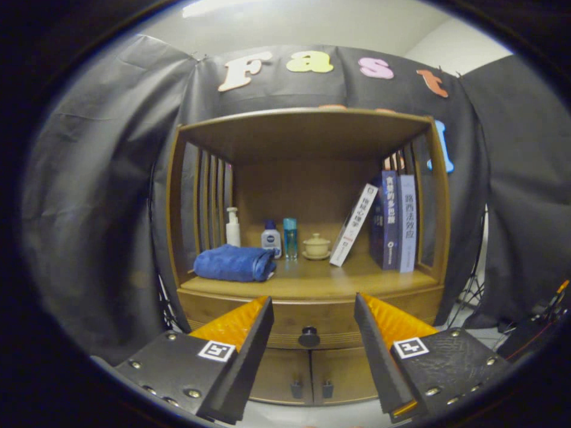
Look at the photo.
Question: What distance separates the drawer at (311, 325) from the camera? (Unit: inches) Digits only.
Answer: 11.6

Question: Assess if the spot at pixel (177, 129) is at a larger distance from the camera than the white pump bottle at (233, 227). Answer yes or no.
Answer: No.

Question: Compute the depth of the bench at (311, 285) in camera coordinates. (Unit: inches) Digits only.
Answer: 14.2

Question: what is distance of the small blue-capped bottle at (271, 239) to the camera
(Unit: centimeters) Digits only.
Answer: 59.9

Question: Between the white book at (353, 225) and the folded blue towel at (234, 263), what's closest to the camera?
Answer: folded blue towel

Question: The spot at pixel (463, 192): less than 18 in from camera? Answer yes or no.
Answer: No.

